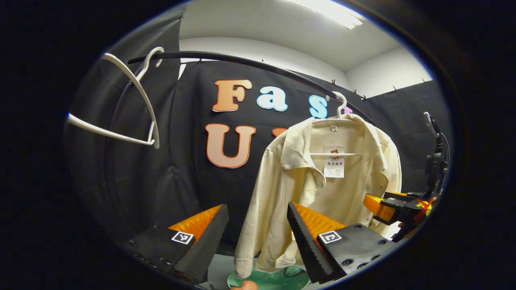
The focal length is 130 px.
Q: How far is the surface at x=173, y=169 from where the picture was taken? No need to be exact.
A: Roughly 73 cm.
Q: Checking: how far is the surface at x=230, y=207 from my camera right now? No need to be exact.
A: Close to 85 cm.
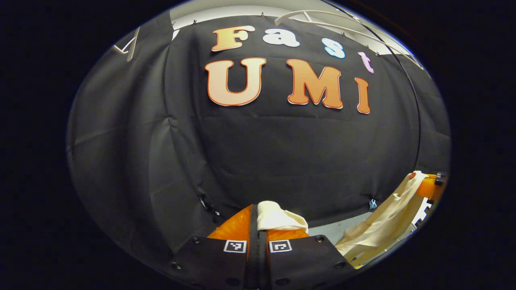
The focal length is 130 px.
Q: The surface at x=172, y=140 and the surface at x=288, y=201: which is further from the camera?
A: I think the surface at x=288, y=201.
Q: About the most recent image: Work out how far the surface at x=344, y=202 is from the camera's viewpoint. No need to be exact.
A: It's about 77 cm away.
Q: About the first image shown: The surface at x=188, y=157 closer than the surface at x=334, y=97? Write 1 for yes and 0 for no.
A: 0
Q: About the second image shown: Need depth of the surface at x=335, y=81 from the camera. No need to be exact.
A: Roughly 54 cm.
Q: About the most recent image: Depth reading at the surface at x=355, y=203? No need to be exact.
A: It's 77 cm away.
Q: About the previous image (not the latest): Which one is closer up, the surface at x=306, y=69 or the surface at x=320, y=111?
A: Looks like the surface at x=320, y=111.
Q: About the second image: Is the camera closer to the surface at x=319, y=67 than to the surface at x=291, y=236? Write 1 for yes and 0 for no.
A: 0
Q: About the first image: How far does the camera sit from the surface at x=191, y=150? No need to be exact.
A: It's about 81 cm away.
